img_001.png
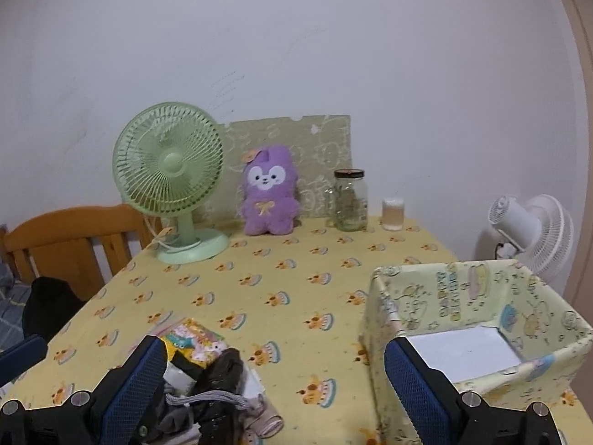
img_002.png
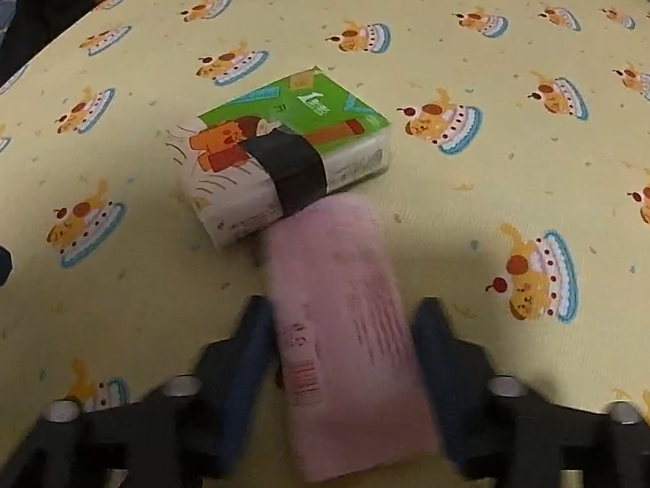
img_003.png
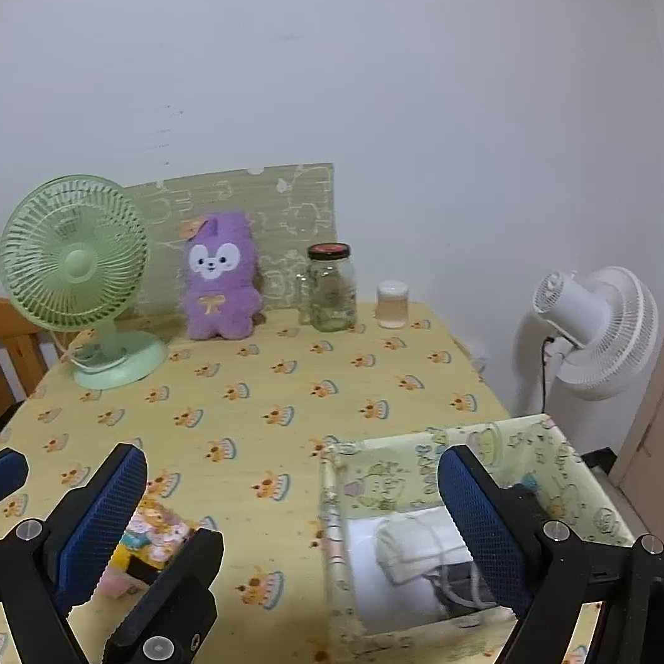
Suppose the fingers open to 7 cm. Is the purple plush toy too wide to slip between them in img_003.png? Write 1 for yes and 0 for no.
1
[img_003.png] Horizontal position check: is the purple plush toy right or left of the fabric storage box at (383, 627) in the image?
Left
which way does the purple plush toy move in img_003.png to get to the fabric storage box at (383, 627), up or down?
Down
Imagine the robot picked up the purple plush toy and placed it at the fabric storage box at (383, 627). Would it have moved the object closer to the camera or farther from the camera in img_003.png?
Closer
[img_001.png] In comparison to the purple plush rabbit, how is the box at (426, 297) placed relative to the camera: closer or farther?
Closer
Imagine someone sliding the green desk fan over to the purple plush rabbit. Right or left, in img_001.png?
Right
